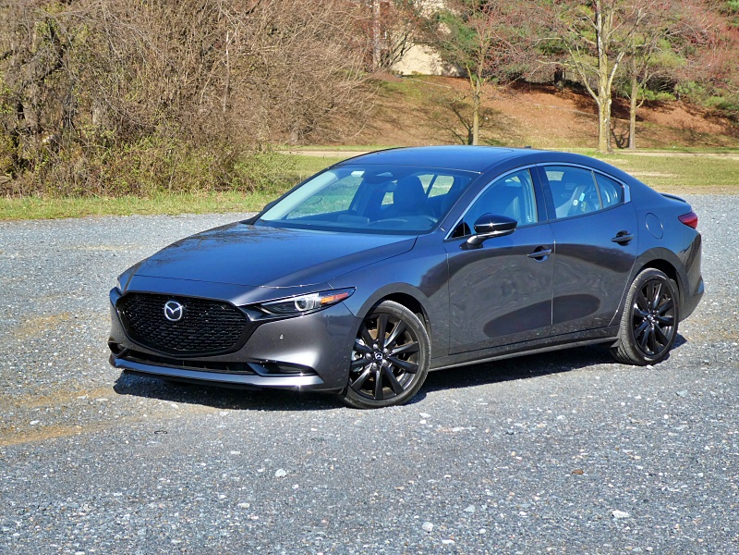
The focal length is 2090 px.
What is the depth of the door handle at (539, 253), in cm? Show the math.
Edges: (527, 256), (552, 250)
Physical size ≈ 16.1 cm
Size in pixels = √((552 − 527)² + (256 − 250)²) = 26 px
Depth = focal length × physical size / size in pixels = 2090 × 16.1 / 26 = 1294.2 cm
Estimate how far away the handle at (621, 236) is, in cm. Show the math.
Edges: (611, 239), (632, 239)
Physical size ≈ 14.2 cm
Size in pixels = 632 − 611 = 21 px
Depth = focal length × physical size / size in pixels = 2090 × 14.2 / 21 = 1413.2 cm
